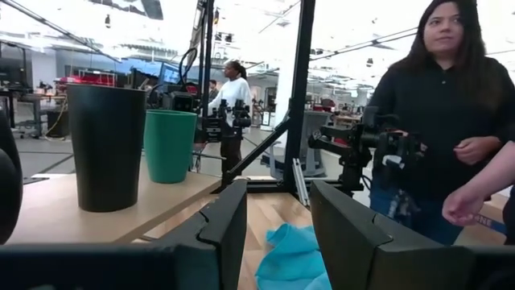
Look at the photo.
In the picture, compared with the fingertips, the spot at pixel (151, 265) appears lower.
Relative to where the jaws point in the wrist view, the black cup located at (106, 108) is 7 millimeters up.
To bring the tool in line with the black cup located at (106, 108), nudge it left.
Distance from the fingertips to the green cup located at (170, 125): 277 millimeters.
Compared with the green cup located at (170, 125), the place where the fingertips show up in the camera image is lower.
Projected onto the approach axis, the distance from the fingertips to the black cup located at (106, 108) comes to 144 millimeters.
